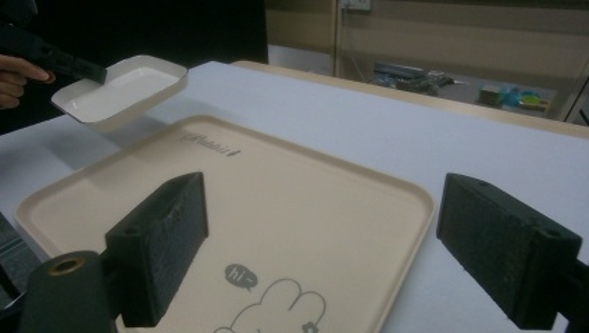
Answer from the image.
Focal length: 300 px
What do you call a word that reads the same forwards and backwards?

A palindrome

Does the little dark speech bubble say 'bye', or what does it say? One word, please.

Hi

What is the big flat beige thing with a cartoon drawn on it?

A tray

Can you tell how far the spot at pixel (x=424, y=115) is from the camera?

roughly 49.1 centimetres

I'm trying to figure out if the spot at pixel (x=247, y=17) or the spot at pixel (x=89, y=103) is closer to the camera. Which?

the spot at pixel (x=89, y=103)

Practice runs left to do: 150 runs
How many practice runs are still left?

There are 150 practice runs left.

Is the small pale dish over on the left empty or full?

The small dish looks empty.

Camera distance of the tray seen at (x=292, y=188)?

roughly 35.1 centimetres

